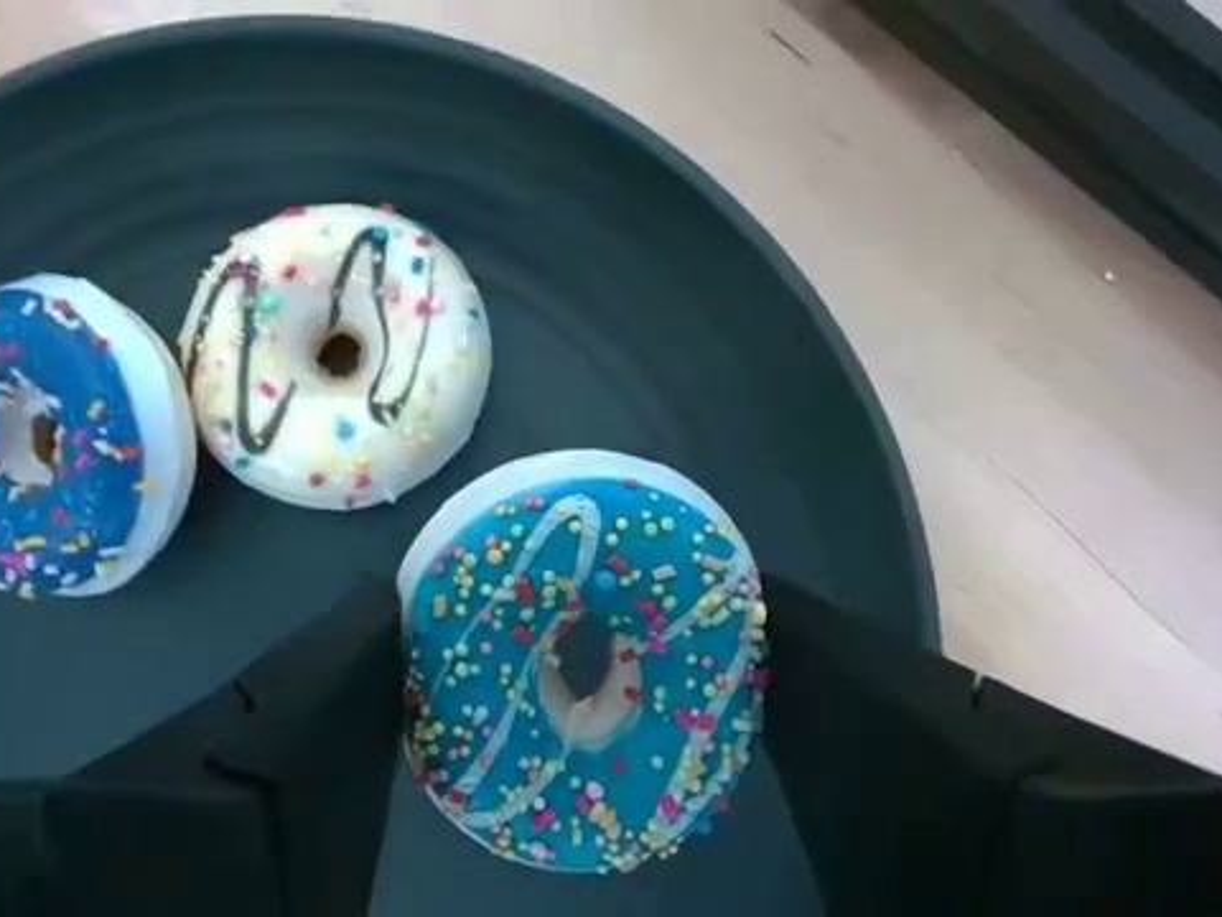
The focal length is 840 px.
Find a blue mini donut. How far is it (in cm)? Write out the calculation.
Pixel: (581, 780)
Endpoints: (409, 670), (763, 654)
Span in the image = √((763 - 409)² + (670 - 654)²) = 354 px
Actual span ≈ 4.0 cm
Distance from the camera = focal length × actual span / span in the image = 840 × 4.0 / 354 = 9.5 cm
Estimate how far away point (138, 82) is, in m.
0.130
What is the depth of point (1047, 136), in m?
0.144
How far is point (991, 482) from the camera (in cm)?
14.4
